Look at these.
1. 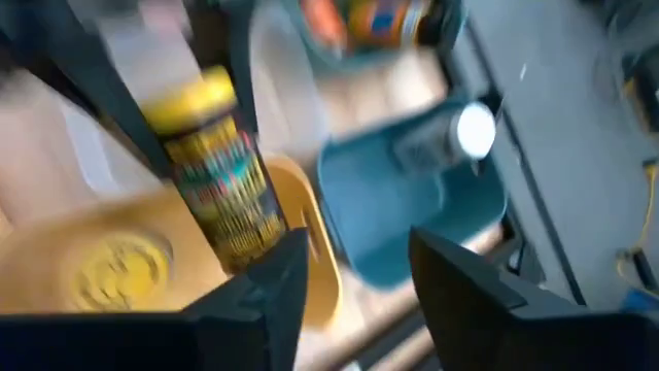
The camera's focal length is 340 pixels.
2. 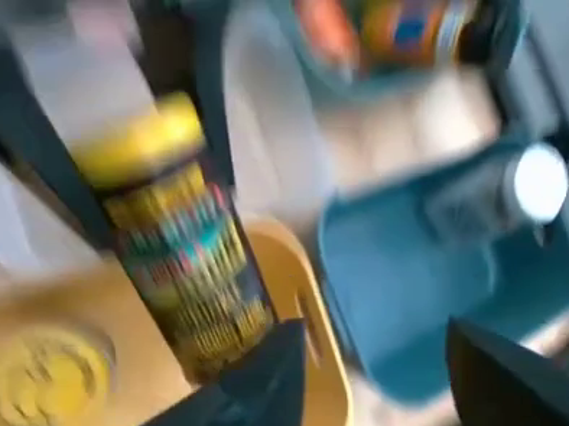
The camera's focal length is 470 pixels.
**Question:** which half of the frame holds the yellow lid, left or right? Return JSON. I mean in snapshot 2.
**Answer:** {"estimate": "left"}

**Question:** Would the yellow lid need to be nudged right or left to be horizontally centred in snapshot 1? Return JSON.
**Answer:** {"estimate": "right"}

